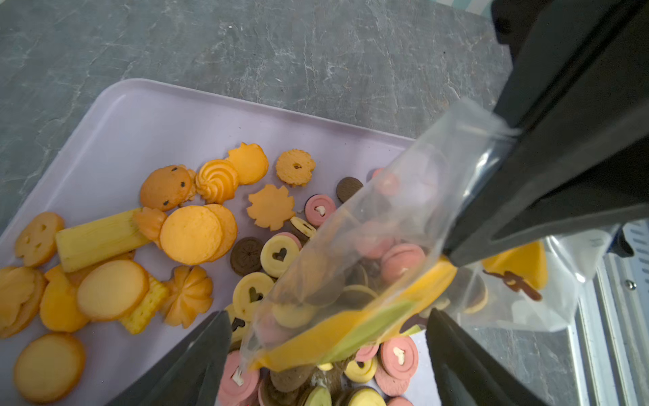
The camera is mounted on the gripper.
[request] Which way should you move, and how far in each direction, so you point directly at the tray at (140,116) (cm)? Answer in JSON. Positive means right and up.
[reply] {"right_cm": -20.0, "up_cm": 5.0}
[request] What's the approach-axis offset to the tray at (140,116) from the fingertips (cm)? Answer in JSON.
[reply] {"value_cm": 19.0}
